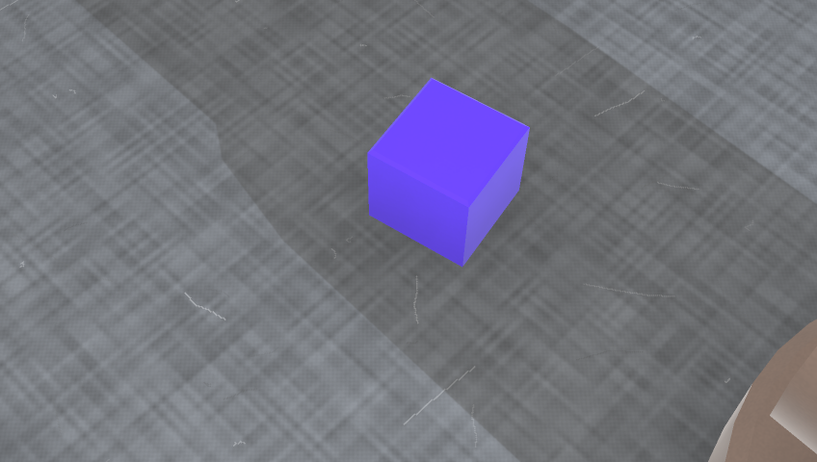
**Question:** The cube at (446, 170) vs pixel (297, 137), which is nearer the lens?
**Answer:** the cube at (446, 170)

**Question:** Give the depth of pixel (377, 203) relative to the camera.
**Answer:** 318 mm

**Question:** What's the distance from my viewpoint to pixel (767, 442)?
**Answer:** 253 mm

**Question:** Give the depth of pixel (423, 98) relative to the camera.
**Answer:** 310 mm

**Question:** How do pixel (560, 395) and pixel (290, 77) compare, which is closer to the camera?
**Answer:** pixel (560, 395)

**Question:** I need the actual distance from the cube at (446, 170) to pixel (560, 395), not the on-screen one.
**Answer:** 67 mm

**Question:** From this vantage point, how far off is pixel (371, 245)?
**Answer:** 322 mm

